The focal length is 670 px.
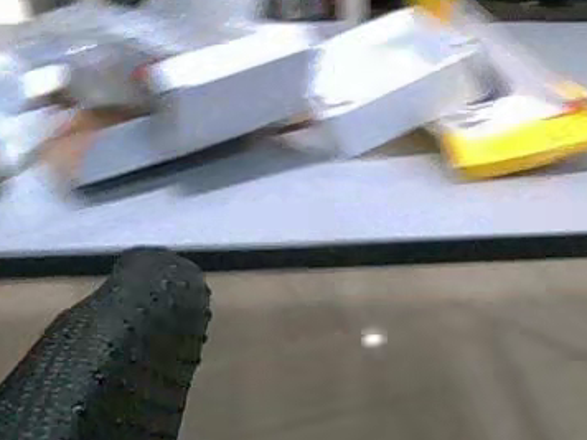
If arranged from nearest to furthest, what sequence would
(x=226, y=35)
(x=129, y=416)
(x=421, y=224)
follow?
(x=129, y=416)
(x=421, y=224)
(x=226, y=35)

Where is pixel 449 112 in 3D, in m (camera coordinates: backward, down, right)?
(-0.379, -0.063, 0.091)

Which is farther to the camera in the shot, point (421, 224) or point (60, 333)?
point (421, 224)

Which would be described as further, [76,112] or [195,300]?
[76,112]

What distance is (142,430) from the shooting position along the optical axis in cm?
7.4

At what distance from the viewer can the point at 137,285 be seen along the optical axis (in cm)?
8.8

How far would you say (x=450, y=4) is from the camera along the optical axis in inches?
17.61

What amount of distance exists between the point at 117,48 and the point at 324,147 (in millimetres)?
132

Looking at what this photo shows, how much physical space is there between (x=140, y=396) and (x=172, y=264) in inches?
0.99

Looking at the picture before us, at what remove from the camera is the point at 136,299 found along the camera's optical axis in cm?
8.5

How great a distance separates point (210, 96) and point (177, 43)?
0.12m

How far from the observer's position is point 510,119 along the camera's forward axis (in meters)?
0.36

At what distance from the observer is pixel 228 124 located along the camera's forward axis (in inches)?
12.79

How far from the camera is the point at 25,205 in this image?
1.113 ft

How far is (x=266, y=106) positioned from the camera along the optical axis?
329 mm

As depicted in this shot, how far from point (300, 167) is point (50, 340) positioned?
0.30m

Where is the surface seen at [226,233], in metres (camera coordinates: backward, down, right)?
(-0.310, 0.006, -0.030)

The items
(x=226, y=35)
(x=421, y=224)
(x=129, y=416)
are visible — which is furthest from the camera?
(x=226, y=35)

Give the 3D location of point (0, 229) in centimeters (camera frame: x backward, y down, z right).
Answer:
(-31.6, 0.4, -13.0)

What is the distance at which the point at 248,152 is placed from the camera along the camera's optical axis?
1.292 ft

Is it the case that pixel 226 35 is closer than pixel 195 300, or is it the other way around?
pixel 195 300

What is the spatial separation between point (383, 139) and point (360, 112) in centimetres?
2.3

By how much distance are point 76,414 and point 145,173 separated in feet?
1.03
